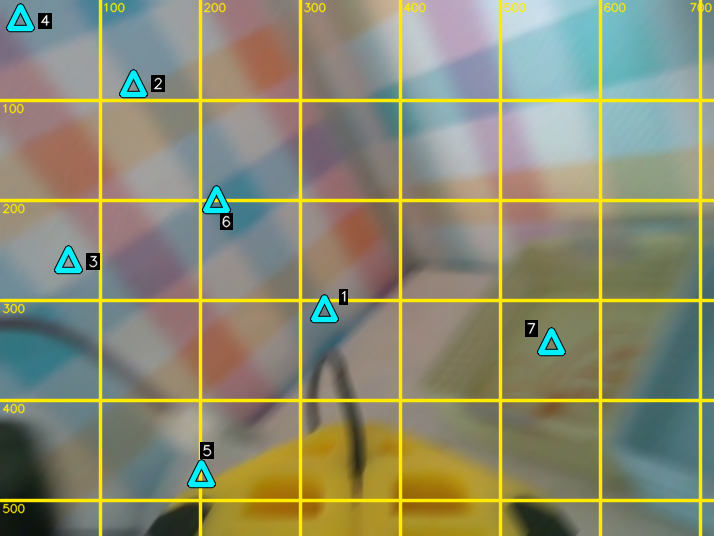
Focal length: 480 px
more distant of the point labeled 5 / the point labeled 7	point labeled 7
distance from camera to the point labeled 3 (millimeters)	637
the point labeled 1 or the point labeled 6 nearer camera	point labeled 6
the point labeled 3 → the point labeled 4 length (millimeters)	310
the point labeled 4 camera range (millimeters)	595
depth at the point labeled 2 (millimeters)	675
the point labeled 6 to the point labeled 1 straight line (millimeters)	279
